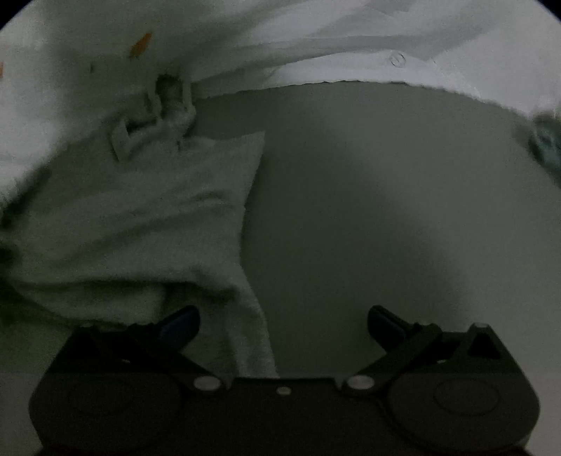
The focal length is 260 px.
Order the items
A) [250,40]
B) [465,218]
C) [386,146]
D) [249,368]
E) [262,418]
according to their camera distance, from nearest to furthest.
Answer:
[262,418], [249,368], [465,218], [386,146], [250,40]

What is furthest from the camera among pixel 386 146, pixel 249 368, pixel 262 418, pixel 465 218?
pixel 386 146

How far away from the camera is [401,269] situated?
174 millimetres

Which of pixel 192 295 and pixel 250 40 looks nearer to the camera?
pixel 192 295

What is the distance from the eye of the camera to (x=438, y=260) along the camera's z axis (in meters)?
0.173

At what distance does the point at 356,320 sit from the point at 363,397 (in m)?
0.113

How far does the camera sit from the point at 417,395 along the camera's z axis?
47 mm

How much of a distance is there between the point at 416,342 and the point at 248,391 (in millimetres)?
57

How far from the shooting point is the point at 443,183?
21.4cm

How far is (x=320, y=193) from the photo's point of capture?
0.224 metres

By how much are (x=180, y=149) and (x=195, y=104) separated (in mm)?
161

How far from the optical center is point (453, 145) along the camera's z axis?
0.809ft

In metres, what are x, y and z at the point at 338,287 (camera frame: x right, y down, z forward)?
(0.034, 0.027, 0.174)

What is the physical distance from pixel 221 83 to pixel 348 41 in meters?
0.222

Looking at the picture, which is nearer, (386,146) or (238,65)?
(386,146)

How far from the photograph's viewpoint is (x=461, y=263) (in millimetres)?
168

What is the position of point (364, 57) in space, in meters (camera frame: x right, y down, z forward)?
(0.125, -0.311, 0.334)

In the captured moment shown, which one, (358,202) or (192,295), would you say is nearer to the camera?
(192,295)

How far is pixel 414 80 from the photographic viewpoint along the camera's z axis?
345 mm

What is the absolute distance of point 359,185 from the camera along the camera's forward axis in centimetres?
22.5

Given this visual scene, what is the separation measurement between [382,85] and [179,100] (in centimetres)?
34.1

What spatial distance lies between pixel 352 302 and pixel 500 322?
4.56 inches

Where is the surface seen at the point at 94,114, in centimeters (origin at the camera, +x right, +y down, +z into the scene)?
(-40.1, -27.5, 37.6)
